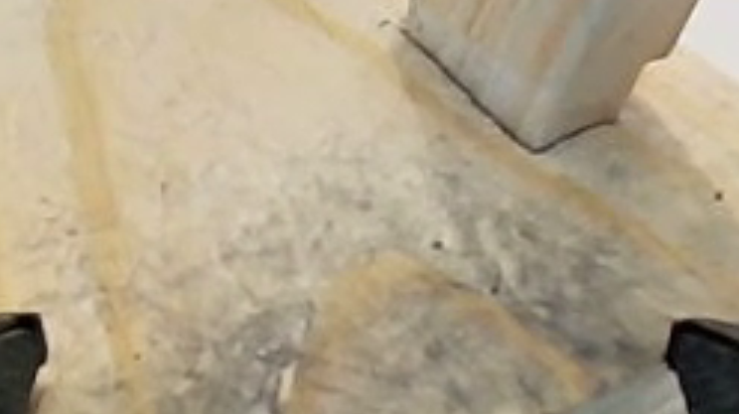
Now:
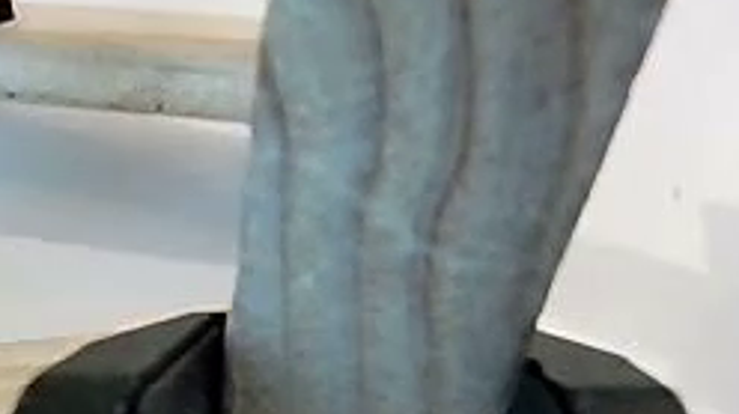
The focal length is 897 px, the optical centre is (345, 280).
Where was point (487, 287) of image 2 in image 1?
moved
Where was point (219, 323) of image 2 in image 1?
on the gripper
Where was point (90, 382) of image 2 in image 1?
on the gripper
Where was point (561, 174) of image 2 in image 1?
moved
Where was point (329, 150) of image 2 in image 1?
moved
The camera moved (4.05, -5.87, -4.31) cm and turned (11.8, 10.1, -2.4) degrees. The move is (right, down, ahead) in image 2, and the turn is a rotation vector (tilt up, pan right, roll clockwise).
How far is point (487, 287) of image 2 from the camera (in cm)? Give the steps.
Match in image 1: it moved, so can't triangulate
Depth: about 7.8 cm
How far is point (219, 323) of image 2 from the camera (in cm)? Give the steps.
Match in image 1: it moves with the camera, so can't triangulate
Depth: about 9.1 cm
